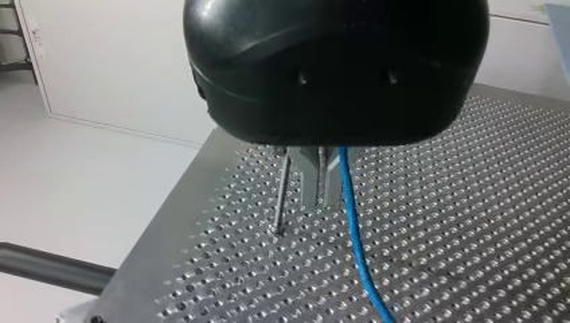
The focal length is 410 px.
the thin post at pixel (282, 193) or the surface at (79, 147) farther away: the surface at (79, 147)
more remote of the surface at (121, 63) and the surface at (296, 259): the surface at (121, 63)
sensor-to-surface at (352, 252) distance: 441 mm
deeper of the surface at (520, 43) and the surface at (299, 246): the surface at (520, 43)
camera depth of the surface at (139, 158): 1606 mm
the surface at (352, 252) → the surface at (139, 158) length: 1344 mm
